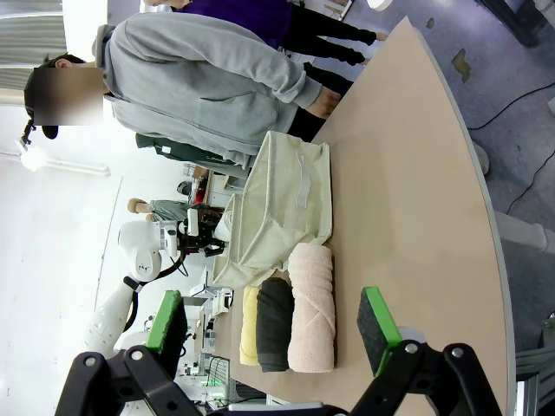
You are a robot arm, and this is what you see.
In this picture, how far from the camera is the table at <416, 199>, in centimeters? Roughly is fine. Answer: around 38 centimeters
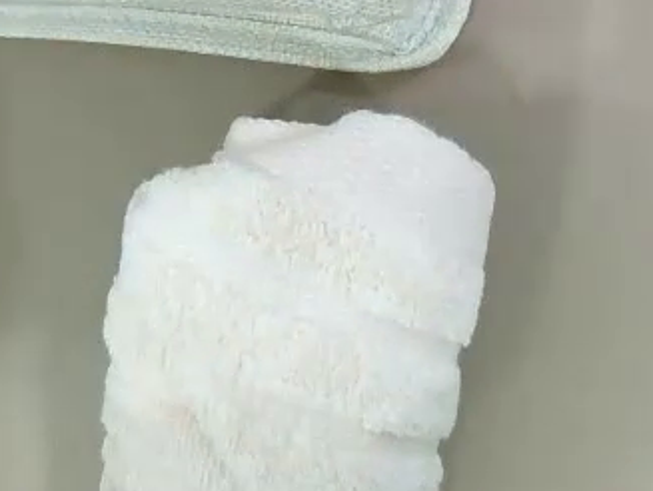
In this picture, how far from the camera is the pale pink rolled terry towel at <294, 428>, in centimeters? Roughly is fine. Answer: around 13 centimeters
